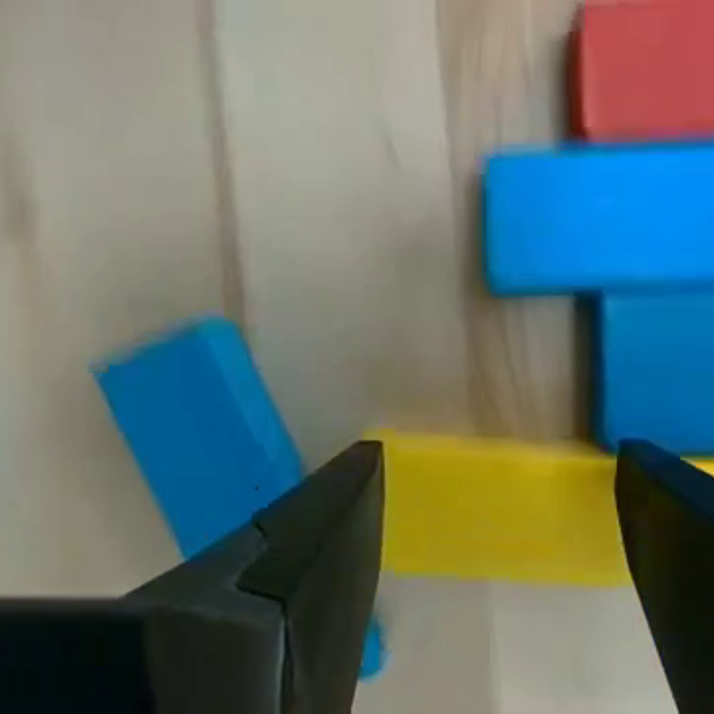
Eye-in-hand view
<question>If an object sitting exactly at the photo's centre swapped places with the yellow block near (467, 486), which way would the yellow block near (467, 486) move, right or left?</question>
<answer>left</answer>
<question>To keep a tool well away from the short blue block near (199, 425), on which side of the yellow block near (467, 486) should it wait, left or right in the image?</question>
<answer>right</answer>
